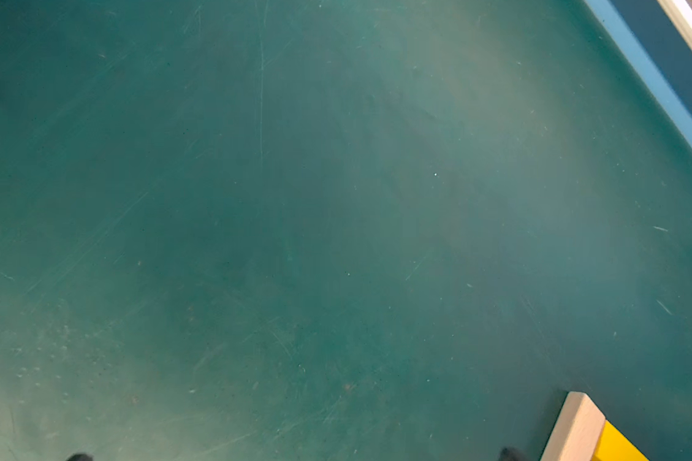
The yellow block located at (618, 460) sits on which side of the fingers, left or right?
right
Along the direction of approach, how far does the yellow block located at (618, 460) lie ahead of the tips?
13.7 centimeters
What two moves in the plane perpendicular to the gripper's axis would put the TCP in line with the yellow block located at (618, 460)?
right 24.8 centimeters, then down 21.8 centimeters
